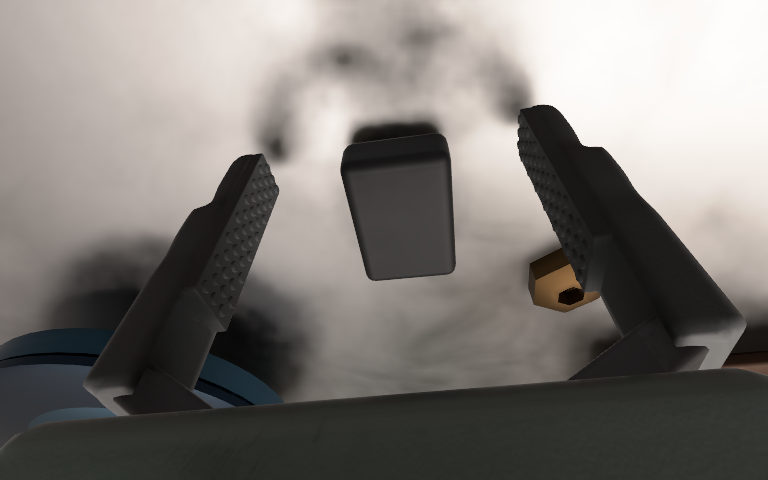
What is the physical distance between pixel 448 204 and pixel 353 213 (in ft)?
0.107

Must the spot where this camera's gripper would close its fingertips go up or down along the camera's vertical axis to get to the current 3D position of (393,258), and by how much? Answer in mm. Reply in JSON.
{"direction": "down", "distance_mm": 35}

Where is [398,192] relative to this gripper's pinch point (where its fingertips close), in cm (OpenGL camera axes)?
(0.3, -1.3, -0.1)

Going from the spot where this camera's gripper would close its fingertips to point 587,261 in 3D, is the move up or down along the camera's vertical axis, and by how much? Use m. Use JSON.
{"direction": "down", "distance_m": 0.033}

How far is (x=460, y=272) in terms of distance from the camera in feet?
0.597

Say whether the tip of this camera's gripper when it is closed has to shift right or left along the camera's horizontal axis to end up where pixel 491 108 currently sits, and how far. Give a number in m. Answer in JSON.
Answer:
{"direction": "right", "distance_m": 0.033}

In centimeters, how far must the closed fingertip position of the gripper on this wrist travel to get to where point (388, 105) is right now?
1.6

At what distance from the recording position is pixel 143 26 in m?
0.118

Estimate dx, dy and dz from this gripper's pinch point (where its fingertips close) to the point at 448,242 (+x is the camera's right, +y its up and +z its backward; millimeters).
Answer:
(21, -29, -15)

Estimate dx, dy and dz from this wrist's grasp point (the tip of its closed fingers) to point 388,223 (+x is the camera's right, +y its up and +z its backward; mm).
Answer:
(0, -23, -10)

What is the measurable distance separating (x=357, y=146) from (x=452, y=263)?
5.7cm

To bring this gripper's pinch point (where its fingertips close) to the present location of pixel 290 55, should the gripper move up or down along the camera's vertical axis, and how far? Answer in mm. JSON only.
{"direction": "up", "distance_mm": 28}

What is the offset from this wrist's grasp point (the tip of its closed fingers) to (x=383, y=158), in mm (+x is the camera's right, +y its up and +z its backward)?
(-2, -3, 4)

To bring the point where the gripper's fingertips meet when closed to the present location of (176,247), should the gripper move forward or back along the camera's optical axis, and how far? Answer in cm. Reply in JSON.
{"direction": "back", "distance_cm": 3.3}

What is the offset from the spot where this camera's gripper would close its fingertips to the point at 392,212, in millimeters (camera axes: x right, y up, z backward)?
(1, -19, -6)

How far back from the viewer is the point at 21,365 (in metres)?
0.160

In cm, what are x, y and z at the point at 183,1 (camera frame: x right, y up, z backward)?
(-5.6, 6.7, -11.4)

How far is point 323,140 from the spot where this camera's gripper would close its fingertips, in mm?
25

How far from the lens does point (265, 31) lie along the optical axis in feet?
0.388

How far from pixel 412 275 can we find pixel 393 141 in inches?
2.08
